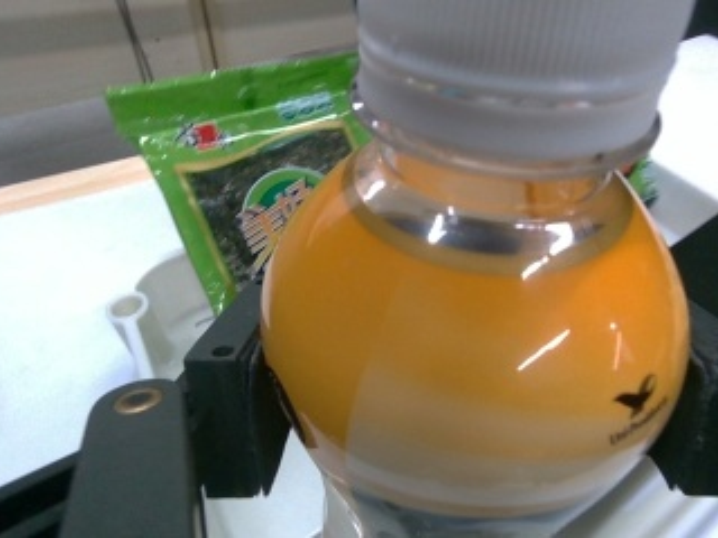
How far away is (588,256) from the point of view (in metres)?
0.06

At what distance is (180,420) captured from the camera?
0.07 meters

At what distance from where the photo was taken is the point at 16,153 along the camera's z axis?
1245 millimetres

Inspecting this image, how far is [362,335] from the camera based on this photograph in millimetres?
62

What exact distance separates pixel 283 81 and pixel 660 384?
8.56 inches

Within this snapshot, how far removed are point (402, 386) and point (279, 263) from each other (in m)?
0.03

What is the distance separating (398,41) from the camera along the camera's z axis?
0.166ft

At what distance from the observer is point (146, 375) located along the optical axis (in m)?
0.19

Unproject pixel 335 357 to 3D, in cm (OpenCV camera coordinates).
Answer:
(-0.3, 1.2, 6.4)

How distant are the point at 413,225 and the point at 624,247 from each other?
28 millimetres

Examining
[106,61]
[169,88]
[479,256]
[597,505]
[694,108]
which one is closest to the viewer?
[479,256]

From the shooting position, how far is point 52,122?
124.4 cm

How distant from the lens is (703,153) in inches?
14.90

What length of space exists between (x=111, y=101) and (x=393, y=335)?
0.20 m

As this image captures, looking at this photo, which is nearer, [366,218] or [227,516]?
[366,218]

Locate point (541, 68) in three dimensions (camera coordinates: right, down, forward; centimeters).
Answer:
(1.7, -1.9, 4.4)

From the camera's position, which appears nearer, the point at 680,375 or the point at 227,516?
the point at 680,375
